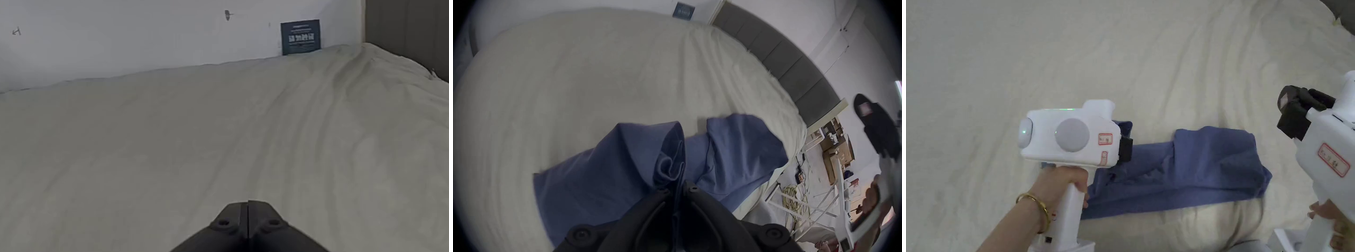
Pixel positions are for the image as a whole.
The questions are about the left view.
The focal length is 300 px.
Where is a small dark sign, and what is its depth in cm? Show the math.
Location: (300, 36)
Opposite edges: (280, 39), (320, 35)
Span in pixels = √((320 − 280)² + (39 − 35)²) = 40 px
Real span ≈ 18.4 cm
Distance = focal length × real span / span in pixels = 300 × 18.4 / 40 = 138.0 cm
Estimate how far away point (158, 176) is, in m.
0.530
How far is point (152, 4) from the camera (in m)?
1.173
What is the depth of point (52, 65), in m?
1.195
